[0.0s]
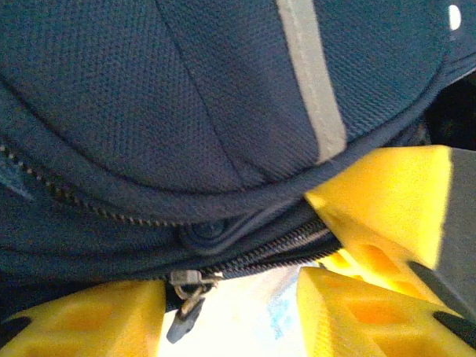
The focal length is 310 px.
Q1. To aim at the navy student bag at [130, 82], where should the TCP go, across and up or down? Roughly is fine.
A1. left by 2 cm; up by 6 cm

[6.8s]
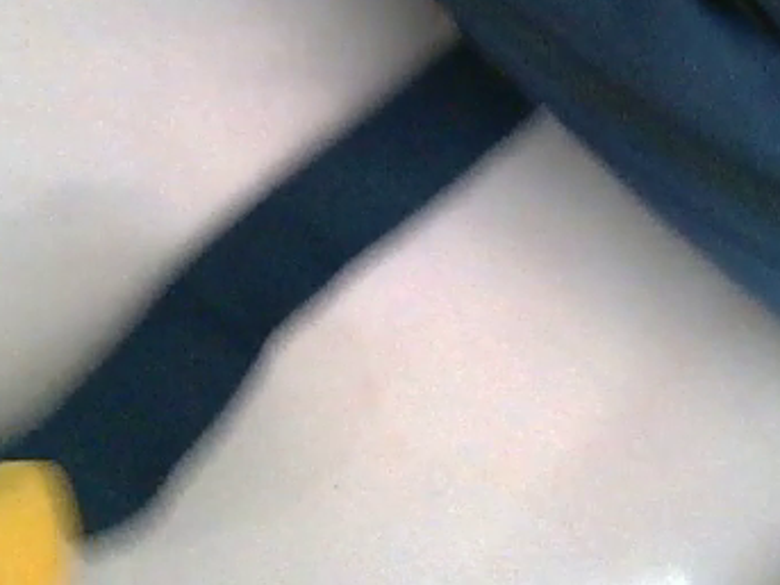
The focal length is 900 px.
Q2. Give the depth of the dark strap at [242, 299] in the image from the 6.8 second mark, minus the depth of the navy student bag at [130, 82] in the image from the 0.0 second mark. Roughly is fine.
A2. 10 cm

